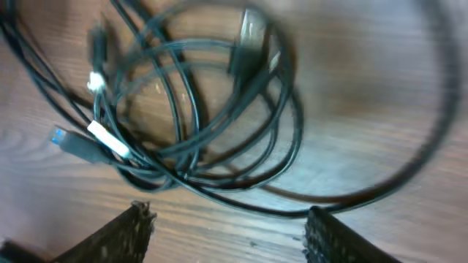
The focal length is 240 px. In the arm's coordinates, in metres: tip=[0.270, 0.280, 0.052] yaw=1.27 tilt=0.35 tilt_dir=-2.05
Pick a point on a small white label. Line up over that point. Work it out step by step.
Small white label: pixel (96, 128)
Going straight down, the gripper lands at: (265, 151)
Error right in the picture ~ -0.134 m
Error up in the picture ~ 0.000 m
Picture right, in the arm's axes = (cos(yaw), sin(yaw)) = (cos(1.27), sin(1.27)) = (0.296, 0.955)
Picture up, in the arm's axes = (-sin(yaw), cos(yaw)) = (-0.955, 0.296)
Move = error right * picture right + error up * picture up = -0.134 * (0.296, 0.955) + 0.000 * (-0.955, 0.296) = (-0.040, -0.128) m
New position = tip + move = (0.270, 0.280) + (-0.040, -0.128) = (0.230, 0.152) m
Length of the move = sqrt((-0.040)**2 + (-0.128)**2) = 0.134 m
Lined up to begin with (within 0.02 m)? 0.134 >= 0.02, so no
